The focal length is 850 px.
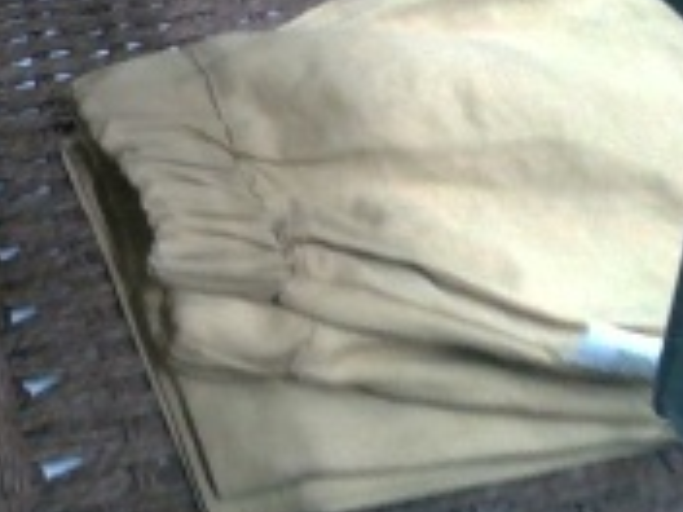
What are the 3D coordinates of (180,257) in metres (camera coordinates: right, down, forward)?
(-0.038, 0.001, 0.198)

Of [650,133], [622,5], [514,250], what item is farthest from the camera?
[622,5]

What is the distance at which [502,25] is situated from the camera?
278 mm

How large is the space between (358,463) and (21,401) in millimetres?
88

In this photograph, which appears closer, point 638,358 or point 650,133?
point 638,358

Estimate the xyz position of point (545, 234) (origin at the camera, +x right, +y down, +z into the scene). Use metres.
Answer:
(0.052, -0.006, 0.239)

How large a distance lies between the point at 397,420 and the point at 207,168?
0.260ft

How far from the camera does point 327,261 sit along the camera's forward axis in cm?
21.3

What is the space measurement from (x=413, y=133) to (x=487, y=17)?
0.196 ft

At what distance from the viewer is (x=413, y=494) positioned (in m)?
0.212

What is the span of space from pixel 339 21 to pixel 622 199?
9.8 cm

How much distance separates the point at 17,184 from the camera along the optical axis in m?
0.252

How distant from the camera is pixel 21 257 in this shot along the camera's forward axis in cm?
23.9

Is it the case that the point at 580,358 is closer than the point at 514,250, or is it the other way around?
the point at 580,358

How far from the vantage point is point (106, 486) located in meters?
0.209

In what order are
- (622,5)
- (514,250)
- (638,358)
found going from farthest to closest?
(622,5) > (514,250) > (638,358)

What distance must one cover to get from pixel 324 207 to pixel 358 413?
56mm

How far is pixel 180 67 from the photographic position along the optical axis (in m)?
0.238

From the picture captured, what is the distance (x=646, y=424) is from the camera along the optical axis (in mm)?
222

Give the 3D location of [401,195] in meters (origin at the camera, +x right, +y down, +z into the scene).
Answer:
(0.015, -0.017, 0.243)

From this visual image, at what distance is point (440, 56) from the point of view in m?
0.251

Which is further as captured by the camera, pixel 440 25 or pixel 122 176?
pixel 440 25

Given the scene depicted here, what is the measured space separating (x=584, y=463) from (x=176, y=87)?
5.58 inches
